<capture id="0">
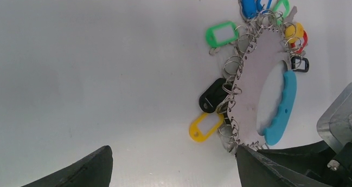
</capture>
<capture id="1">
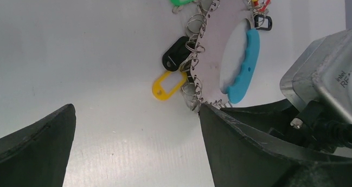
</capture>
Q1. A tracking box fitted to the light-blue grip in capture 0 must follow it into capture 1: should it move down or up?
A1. up

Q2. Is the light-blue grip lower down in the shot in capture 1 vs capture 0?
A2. no

